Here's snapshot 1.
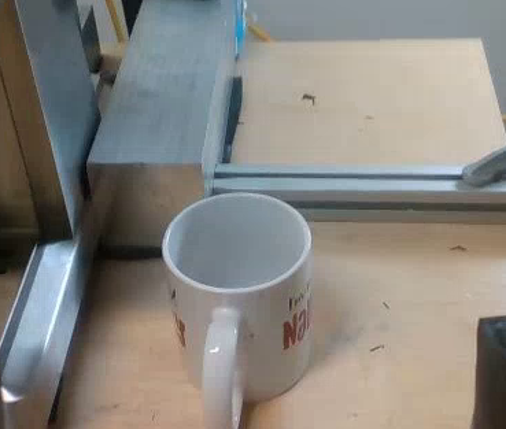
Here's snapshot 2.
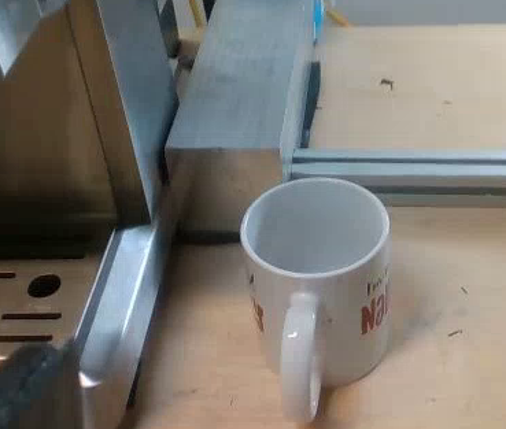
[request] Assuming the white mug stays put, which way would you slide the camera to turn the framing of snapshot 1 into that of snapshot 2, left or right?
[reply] left
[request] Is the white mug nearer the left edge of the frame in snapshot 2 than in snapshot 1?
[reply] no
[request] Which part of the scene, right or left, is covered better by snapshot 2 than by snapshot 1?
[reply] left
